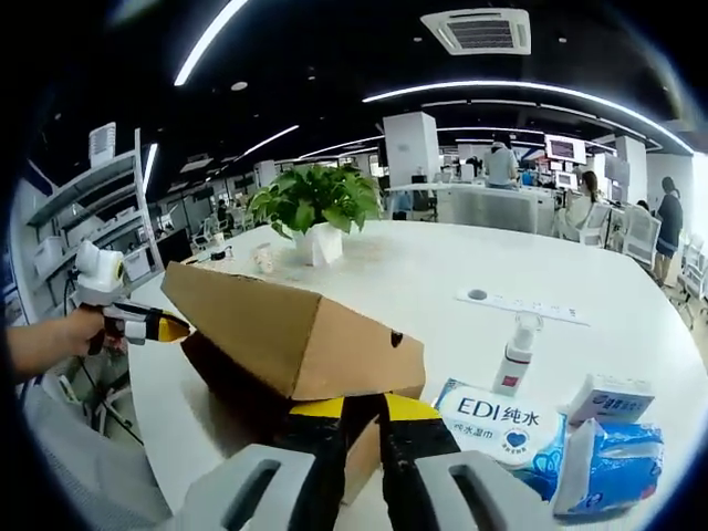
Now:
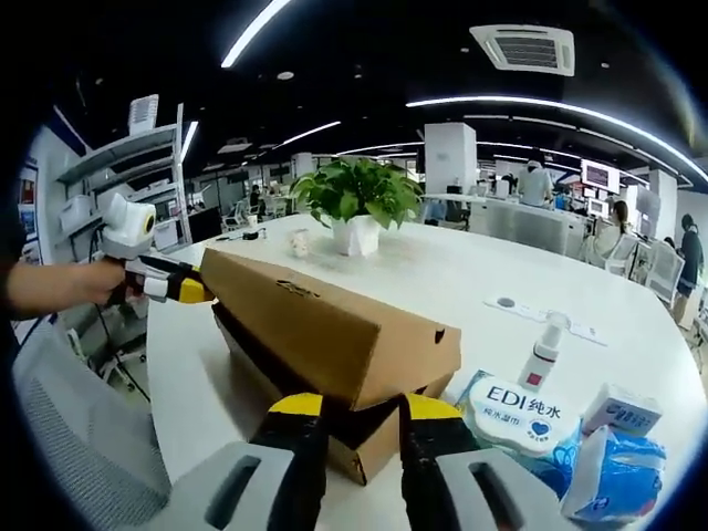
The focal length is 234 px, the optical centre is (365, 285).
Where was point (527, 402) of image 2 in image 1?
[501, 411]
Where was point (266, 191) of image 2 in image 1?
[232, 205]
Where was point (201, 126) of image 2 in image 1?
[161, 148]
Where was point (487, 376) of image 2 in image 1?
[458, 386]
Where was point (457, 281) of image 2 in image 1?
[425, 278]
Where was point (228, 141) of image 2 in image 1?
[189, 158]
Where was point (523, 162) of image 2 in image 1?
[487, 143]
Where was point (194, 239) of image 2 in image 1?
[165, 265]
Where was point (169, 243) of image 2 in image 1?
[142, 273]
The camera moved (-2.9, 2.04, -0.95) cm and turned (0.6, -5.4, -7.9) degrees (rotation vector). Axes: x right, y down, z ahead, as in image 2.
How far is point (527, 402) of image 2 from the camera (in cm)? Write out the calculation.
Match in image 1: (501, 411)
Lens distortion: too large to triangulate
Depth by eye ≈ 14.7 cm
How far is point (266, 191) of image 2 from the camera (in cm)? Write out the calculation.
Match in image 1: (232, 205)
Lens distortion: too large to triangulate
Depth by eye ≈ 548.4 cm
